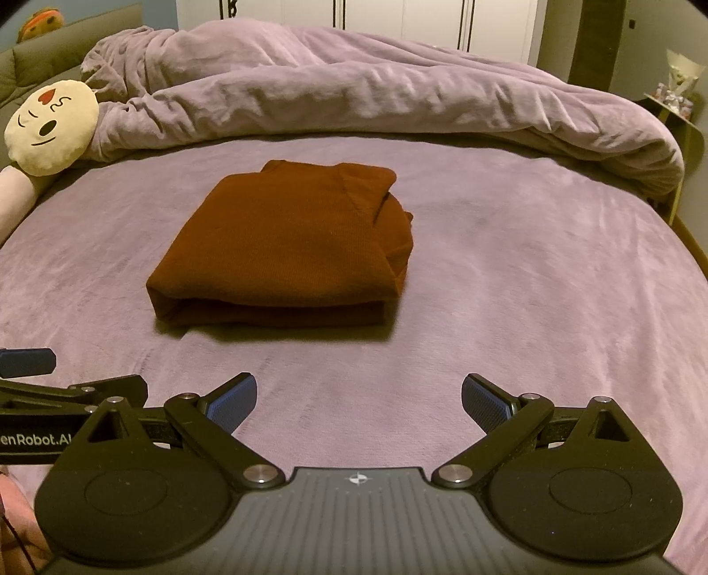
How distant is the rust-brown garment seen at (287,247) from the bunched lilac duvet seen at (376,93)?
0.406 m.
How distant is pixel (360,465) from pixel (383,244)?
0.172 m.
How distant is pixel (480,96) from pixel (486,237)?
0.322 m.
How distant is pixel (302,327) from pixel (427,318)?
0.107 m.
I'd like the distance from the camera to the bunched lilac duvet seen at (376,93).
0.499 m.
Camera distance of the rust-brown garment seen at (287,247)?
0.266 m.
